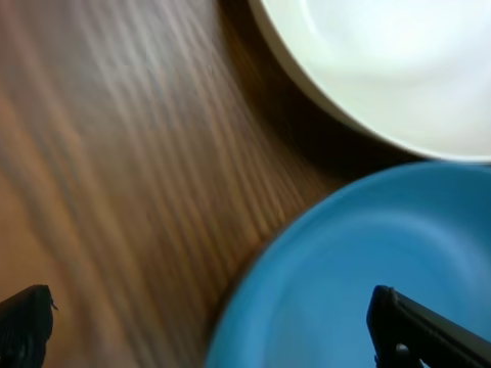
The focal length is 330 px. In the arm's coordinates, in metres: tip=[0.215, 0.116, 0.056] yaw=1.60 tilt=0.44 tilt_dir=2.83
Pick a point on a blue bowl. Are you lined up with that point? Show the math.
Blue bowl: at (427, 230)
Where the gripper would land: (188, 246)
Offset right in the image: about 0.129 m
Offset up in the image: about 0.007 m
Image right, in the arm's axes = (cos(yaw), sin(yaw)) = (cos(1.60), sin(1.60)) = (-0.029, 1.000)
Image up, in the arm's axes = (-sin(yaw), cos(yaw)) = (-1.000, -0.029)
Move = offset right * image right + offset up * image up = 0.129 * (-0.029, 1.000) + 0.007 * (-1.000, -0.029) = (-0.011, 0.129) m
Goal = tip + move = (0.215, 0.116) + (-0.011, 0.129) = (0.204, 0.245) m
Distance to move = sqrt((-0.011)^2 + 0.129^2) = 0.129 m
Lined up (within 0.02 m)? 0.129 >= 0.02, so no
